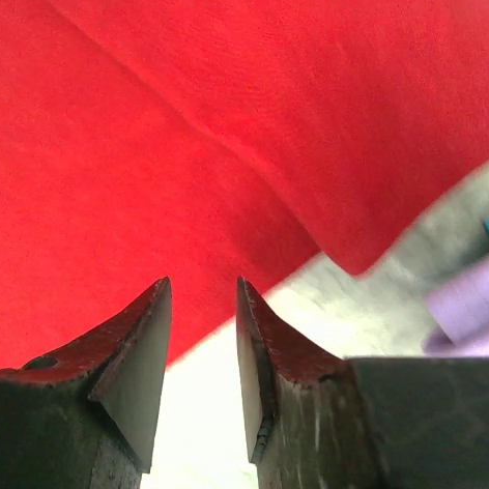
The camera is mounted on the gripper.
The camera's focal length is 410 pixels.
Does the lavender cloth t-shirt seen at (488, 292) lie left or right of the jaws? Tell me briefly.
My answer: right.
Work out how far the lavender cloth t-shirt seen at (488, 292) is from the camera's viewpoint. Tell me briefly.
Around 0.156 m.
